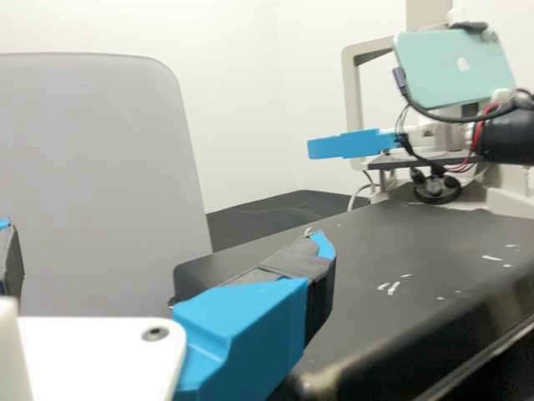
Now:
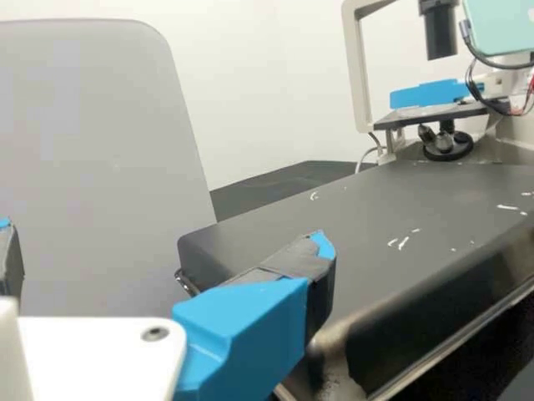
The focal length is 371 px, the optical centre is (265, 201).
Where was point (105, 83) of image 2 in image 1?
[115, 114]
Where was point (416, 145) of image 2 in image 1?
[408, 186]
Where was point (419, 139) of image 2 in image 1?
[410, 180]
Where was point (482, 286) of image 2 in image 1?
[467, 336]
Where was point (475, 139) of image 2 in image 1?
[463, 185]
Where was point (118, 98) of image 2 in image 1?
[127, 129]
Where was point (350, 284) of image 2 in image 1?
[342, 327]
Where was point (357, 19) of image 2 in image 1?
[356, 65]
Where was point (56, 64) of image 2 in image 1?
[70, 95]
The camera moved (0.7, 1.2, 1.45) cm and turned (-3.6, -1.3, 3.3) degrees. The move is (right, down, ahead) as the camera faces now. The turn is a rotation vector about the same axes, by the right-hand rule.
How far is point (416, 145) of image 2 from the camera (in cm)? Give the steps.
Match in image 1: (408, 186)
Lens distortion: small
Corrected for the turn = (408, 186) rotated by (3.6, 1.3, -3.3) degrees = (417, 154)
Parallax in y = 154 - 145 = 9 px, too small to triangulate
Depth by eye ≈ 67.6 cm
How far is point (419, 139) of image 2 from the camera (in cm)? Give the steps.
Match in image 1: (410, 180)
Lens distortion: small
Corrected for the turn = (410, 180) rotated by (3.6, 1.3, -3.3) degrees = (419, 147)
Parallax in y = 147 - 139 = 8 px, too small to triangulate
Depth by eye ≈ 68.6 cm
